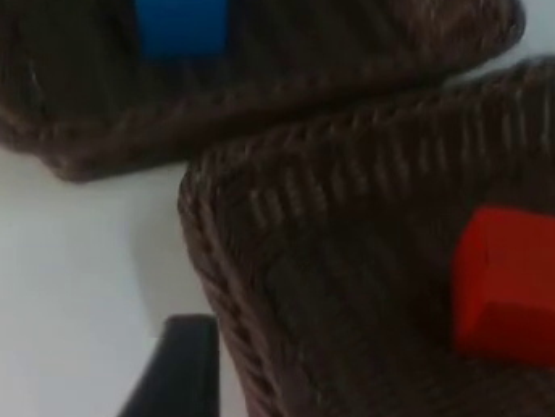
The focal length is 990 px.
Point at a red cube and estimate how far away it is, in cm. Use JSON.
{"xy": [525, 285], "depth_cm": 42.5}
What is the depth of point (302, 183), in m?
0.488
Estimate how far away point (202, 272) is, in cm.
42.6
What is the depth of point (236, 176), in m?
0.467
